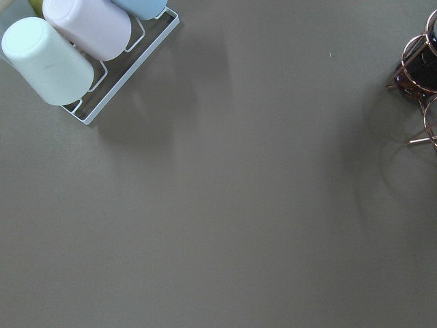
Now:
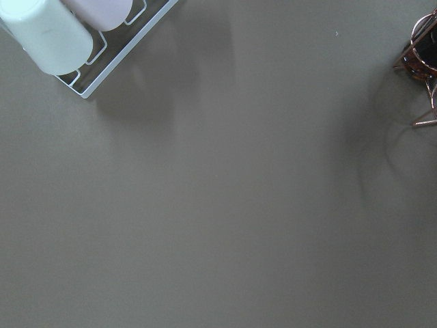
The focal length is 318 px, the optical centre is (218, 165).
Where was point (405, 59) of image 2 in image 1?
[398, 78]
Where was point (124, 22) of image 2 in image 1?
[124, 50]
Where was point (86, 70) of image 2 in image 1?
[88, 97]
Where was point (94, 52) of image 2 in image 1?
[95, 80]
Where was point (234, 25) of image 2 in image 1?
[230, 49]
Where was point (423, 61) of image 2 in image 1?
[414, 82]
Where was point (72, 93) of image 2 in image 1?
[74, 120]
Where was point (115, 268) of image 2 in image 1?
[118, 291]
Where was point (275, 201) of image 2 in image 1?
[274, 221]
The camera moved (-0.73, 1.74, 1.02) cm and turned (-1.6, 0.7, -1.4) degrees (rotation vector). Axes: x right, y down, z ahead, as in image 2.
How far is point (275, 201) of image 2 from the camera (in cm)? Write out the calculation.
Same point in image 1: (274, 221)
Lens distortion: small
Corrected for the turn = (274, 221) rotated by (1.6, -0.7, 1.4) degrees = (268, 213)
Disparity in y = 213 - 201 = 12 px
Pixels from centre = 213 - 165 = 48 px
Depth = (focal length * move down - pixels from centre * move ahead) / disparity = (318 * 1.74 - 48 * 1.02) / 12 = (553.32 - 48.96) / 12 = 504.36 / 12 = 42.0 cm
